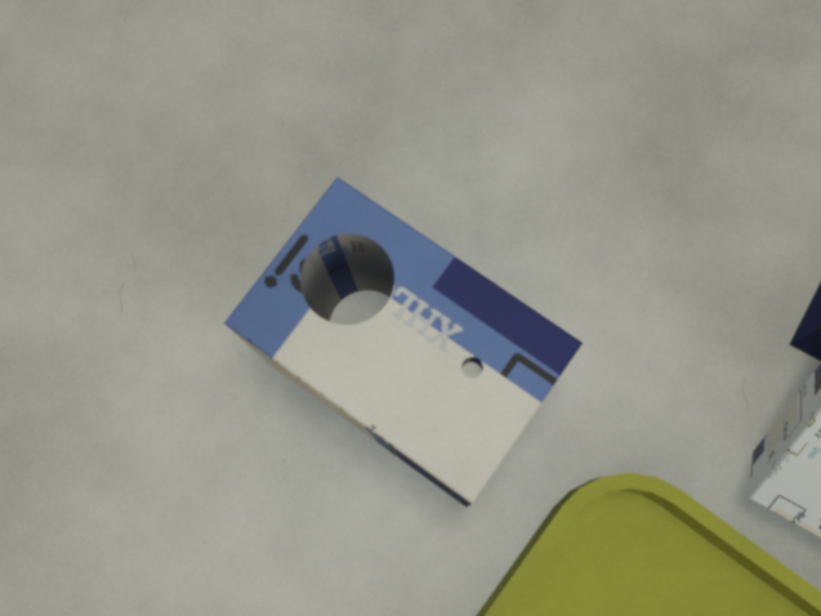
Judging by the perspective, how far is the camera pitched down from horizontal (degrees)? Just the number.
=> 77
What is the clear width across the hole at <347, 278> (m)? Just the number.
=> 0.025
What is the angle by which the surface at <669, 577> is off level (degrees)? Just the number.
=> 0
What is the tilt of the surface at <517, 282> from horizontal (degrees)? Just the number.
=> 0
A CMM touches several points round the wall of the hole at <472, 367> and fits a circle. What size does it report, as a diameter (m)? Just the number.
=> 0.006
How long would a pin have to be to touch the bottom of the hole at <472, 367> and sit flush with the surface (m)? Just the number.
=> 0.008
